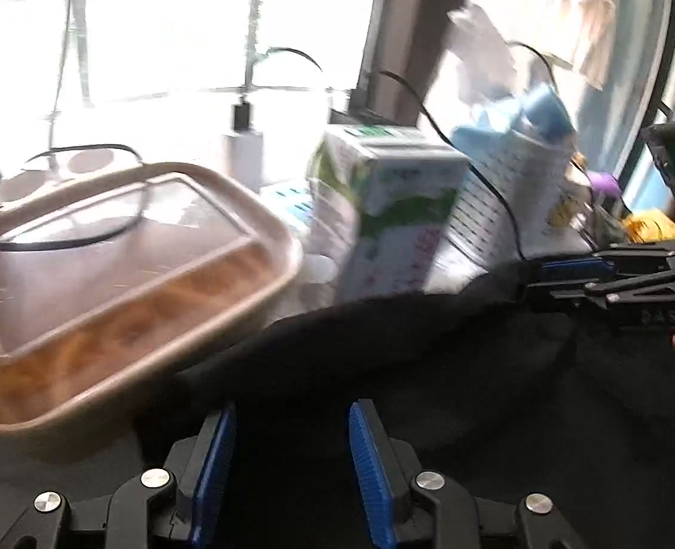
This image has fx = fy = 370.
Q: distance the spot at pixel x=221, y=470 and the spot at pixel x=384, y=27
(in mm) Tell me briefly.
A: My estimate is 378 millimeters.
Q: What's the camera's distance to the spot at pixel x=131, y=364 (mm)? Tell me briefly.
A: Depth: 103 millimeters.
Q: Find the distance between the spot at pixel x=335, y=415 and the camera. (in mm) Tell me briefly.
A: That's 144 millimeters.
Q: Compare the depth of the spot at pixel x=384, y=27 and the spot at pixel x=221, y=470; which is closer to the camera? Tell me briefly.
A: The closer one is the spot at pixel x=221, y=470.
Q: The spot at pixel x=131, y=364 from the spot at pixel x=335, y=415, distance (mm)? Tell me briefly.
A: Around 84 millimeters, point to point.
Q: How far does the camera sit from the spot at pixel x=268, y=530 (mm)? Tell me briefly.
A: About 106 millimeters from the camera.
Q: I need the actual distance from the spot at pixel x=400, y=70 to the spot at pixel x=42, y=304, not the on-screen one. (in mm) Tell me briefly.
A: Roughly 340 millimeters.
